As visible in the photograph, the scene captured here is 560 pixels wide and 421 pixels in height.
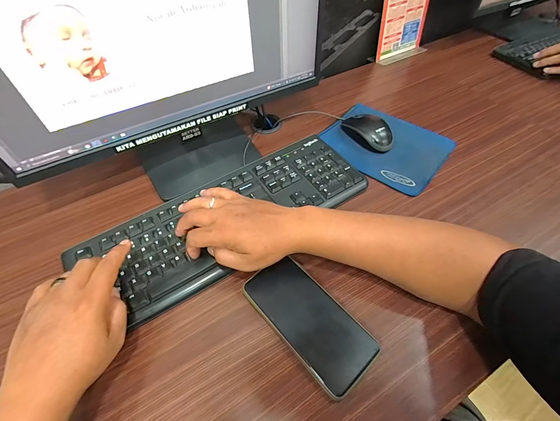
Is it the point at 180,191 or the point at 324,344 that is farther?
the point at 180,191

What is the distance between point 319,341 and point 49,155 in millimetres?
423

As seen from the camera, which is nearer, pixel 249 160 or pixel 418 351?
pixel 418 351

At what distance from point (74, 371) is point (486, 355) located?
41.5 cm

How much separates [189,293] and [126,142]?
0.794 feet

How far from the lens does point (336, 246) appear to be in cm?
32.8

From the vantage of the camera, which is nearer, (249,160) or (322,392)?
(322,392)

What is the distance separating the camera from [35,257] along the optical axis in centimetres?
41.0

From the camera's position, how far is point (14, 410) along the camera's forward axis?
0.22 m

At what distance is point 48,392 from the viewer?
0.771 feet

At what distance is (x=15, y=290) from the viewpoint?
384 mm

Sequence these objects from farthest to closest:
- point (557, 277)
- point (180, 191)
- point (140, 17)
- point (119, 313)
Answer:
point (180, 191) → point (140, 17) → point (119, 313) → point (557, 277)

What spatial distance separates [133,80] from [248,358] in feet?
1.25

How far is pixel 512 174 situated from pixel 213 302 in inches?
20.53

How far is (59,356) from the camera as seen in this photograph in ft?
0.81

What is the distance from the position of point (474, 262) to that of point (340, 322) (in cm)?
15.6

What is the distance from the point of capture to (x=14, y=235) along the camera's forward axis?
1.385 ft

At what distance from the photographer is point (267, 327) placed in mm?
343

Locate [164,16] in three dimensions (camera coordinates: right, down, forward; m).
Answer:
(-0.141, -0.238, 0.350)

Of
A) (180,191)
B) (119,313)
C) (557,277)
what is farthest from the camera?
(180,191)

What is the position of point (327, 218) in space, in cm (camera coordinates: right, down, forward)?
(5.5, 0.9, 33.1)

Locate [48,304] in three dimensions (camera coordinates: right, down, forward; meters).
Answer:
(-0.219, 0.089, 0.271)

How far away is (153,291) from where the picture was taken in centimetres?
35.3
